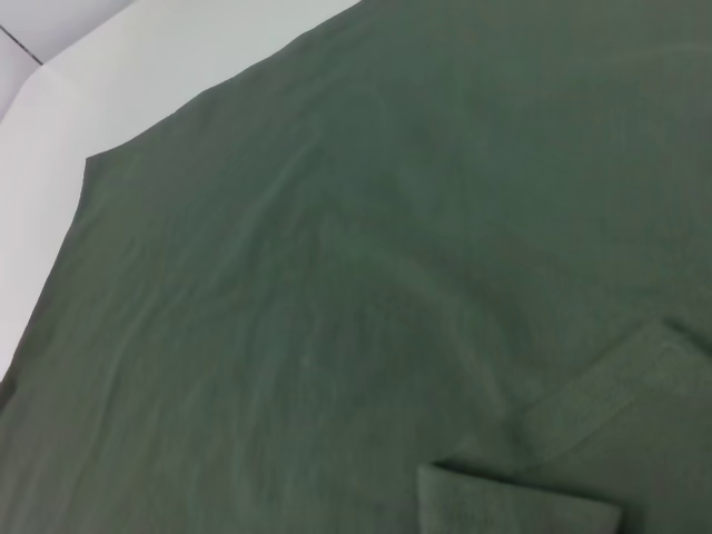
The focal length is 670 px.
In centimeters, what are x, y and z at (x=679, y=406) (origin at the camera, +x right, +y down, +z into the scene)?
(10.4, 4.5, 22.4)

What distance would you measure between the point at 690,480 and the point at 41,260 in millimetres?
537

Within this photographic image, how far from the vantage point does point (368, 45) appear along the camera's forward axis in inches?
19.00

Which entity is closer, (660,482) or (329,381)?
(660,482)

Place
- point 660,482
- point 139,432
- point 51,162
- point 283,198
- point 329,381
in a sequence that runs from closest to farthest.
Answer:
point 660,482 < point 329,381 < point 139,432 < point 283,198 < point 51,162

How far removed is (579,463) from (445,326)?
0.086m

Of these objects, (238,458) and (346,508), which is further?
(238,458)

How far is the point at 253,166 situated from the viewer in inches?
18.71

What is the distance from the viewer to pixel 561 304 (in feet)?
0.893

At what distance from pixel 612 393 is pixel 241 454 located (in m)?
0.173

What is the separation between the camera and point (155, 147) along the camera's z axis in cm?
58.9

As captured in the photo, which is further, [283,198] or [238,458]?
[283,198]

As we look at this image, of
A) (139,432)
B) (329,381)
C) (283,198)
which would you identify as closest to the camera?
(329,381)

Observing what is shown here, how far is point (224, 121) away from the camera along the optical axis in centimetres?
54.3

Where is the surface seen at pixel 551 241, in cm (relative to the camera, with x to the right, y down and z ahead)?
(8.2, -1.2, 29.3)

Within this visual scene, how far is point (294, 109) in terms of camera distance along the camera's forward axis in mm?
490

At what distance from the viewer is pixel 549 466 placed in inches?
9.33

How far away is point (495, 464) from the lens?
24.8cm

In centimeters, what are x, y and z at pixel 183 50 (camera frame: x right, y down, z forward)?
(-18.3, -22.4, 69.5)

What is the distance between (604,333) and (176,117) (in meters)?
0.458

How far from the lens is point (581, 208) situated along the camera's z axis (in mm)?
294

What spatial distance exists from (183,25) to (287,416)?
0.562 m

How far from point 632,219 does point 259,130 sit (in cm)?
30.2
